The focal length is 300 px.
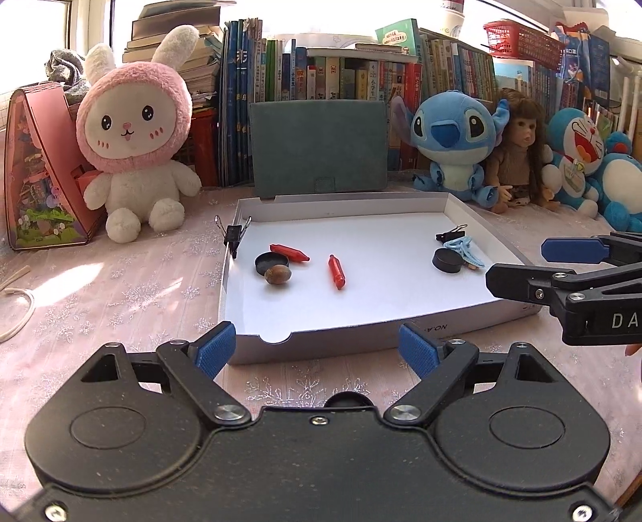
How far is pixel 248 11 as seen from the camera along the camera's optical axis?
0.528 metres

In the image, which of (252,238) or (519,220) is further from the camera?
(519,220)

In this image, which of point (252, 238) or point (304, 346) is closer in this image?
point (304, 346)

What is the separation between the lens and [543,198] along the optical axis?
18.77 inches

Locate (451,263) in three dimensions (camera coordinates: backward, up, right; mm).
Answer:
(-294, -11, 140)

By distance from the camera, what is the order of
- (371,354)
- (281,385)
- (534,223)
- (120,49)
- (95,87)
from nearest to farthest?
(281,385) < (371,354) < (95,87) < (534,223) < (120,49)

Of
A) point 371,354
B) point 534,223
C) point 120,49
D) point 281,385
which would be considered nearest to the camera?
point 281,385

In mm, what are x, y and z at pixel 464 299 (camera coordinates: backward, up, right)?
(-263, -45, 140)

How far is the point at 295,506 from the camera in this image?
0.115ft

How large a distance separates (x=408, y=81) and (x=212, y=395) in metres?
0.568

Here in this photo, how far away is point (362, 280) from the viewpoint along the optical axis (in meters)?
0.286

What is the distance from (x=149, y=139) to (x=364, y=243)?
11.58 inches

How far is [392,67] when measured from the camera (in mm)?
469

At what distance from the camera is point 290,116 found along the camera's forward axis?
41.5 centimetres

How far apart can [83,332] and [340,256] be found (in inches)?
10.78

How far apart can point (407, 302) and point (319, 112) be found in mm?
314

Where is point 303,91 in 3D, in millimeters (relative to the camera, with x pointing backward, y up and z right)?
(-468, 281, -27)

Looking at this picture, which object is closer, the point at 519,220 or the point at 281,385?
the point at 281,385

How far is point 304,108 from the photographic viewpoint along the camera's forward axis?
0.415 meters

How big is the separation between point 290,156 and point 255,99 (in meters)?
0.123

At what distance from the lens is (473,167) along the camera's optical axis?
43.8cm

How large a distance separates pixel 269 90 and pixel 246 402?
467 mm

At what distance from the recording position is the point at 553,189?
45.9cm
